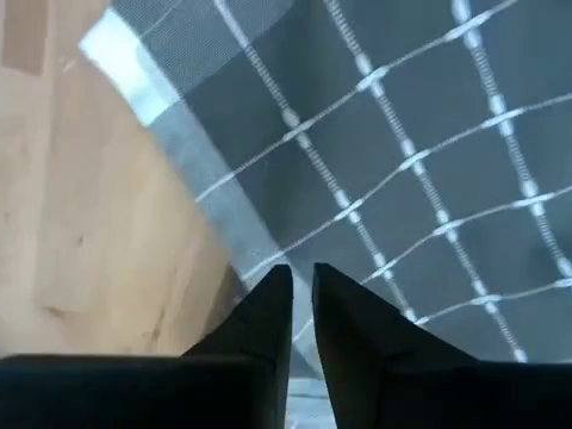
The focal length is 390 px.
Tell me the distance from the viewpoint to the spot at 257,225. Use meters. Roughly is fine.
0.15 meters
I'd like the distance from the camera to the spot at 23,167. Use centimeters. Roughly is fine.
15 centimeters
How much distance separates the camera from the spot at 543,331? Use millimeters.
172 millimeters
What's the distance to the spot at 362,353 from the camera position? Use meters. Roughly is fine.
0.06 meters
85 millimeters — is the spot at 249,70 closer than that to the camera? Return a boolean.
false
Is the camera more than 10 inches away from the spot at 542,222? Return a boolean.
false
